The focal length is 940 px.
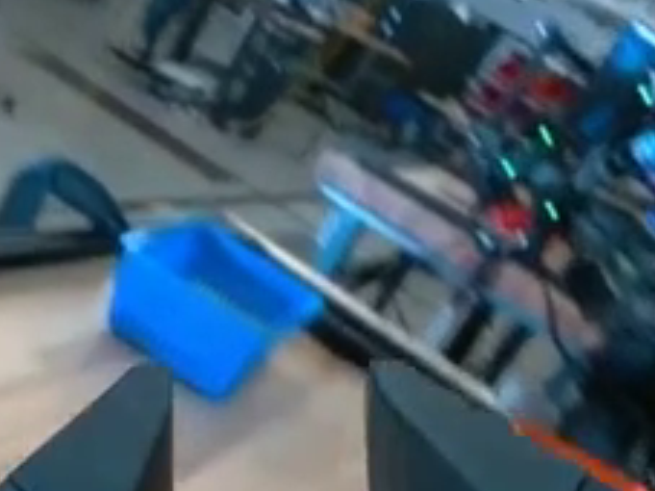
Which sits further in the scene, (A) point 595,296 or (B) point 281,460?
(A) point 595,296

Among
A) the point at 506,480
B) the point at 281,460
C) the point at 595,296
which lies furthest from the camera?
the point at 595,296

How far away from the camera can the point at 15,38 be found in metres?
5.272

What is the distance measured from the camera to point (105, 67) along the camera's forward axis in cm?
558.7

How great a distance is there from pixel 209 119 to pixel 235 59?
422 mm

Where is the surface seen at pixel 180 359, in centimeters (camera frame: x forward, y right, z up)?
(57.8, -9.3, -7.1)

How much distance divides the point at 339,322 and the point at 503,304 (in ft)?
3.373

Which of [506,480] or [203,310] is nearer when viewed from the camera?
[506,480]

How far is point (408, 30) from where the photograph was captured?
5327mm

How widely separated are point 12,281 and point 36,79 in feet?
15.064

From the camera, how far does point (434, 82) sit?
17.662ft

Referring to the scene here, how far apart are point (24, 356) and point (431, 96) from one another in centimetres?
505.5

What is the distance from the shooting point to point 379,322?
894 millimetres

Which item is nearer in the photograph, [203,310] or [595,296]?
[203,310]

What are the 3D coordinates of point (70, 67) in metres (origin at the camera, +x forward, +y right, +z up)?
(5.390, -1.524, 1.052)

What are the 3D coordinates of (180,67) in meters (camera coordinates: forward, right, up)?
(5.738, -0.920, 1.099)

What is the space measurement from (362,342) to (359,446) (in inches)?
6.60

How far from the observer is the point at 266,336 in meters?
0.560

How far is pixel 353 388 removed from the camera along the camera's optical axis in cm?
74.3

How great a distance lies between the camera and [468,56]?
5282mm

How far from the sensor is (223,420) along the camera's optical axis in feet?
1.854

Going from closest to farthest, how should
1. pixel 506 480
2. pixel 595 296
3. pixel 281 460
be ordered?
pixel 506 480 → pixel 281 460 → pixel 595 296
